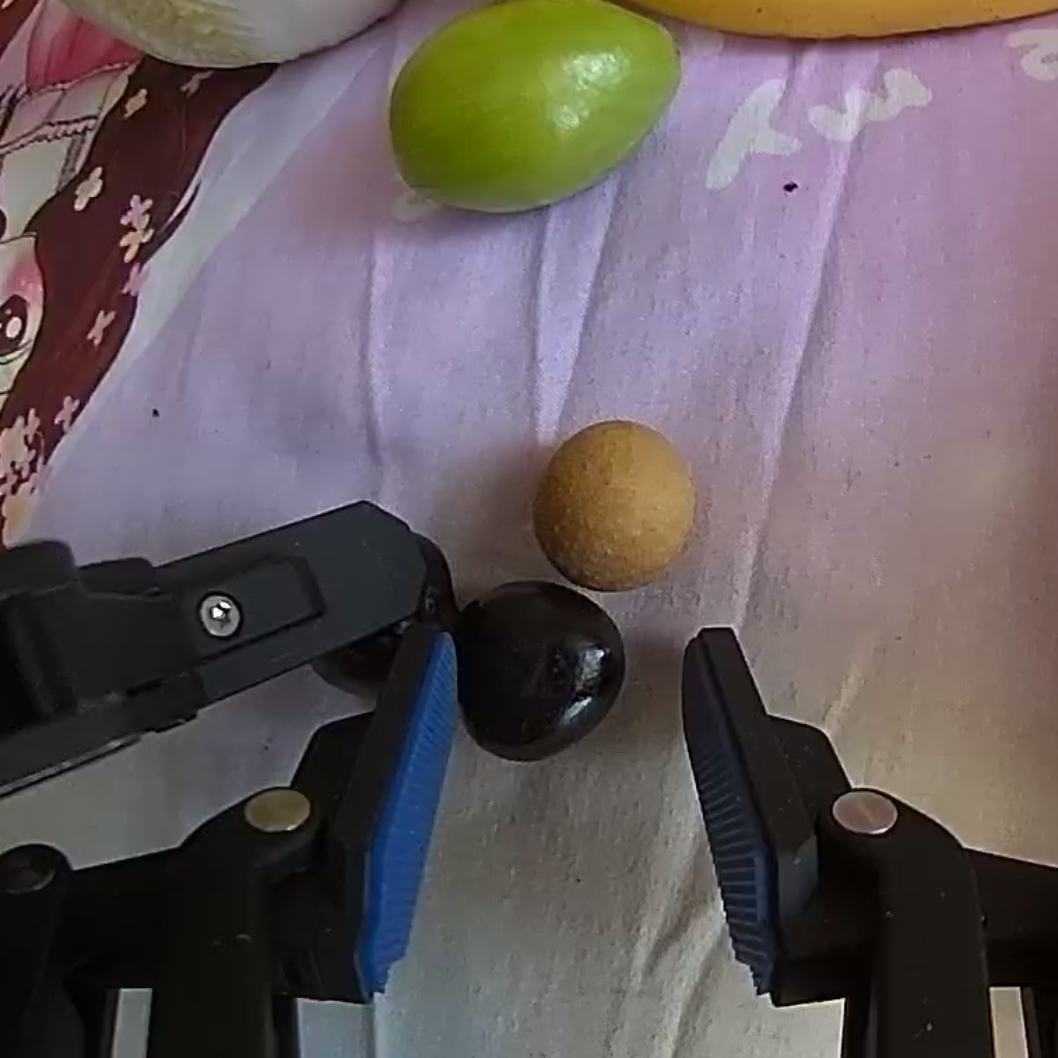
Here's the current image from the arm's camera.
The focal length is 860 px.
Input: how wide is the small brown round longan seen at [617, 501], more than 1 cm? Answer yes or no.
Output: yes
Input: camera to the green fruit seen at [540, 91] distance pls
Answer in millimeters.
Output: Approximately 137 mm.
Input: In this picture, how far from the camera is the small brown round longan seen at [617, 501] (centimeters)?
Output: About 12.4 cm from the camera.
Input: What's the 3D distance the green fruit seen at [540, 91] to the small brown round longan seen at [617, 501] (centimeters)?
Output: It comes to 6.9 cm.
